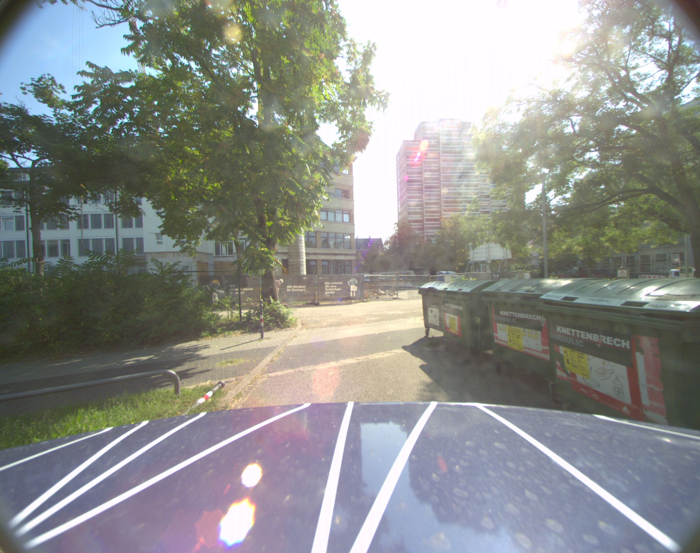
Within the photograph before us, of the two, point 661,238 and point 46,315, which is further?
point 661,238

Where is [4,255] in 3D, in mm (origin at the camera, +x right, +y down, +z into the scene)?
(-53555, -3634, 37929)

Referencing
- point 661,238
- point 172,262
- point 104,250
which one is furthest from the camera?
point 104,250

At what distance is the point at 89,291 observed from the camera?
231 inches

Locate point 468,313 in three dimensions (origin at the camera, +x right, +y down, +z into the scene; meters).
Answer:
(1.99, 0.57, 4.16)

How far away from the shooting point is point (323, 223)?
36.9 metres

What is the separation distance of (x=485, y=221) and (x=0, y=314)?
52.7 feet

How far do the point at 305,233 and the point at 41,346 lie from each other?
6.65 metres

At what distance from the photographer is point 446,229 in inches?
1564

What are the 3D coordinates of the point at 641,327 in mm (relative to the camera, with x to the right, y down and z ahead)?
(2018, 338, 1710)

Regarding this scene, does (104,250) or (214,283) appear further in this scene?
(104,250)

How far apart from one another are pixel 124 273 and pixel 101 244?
4539 centimetres

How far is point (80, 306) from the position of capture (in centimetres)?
574

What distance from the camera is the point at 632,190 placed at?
10675 mm

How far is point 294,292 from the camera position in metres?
16.0

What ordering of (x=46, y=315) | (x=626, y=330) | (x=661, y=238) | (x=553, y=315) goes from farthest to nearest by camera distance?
(x=661, y=238) > (x=46, y=315) > (x=553, y=315) > (x=626, y=330)

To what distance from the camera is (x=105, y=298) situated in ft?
21.1

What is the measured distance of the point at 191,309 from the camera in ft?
21.8

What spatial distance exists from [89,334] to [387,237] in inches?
1909

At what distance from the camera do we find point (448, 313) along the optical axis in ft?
15.3

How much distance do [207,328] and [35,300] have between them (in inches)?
133

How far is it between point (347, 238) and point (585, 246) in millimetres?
28243

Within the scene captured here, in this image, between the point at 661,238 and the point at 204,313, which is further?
the point at 661,238
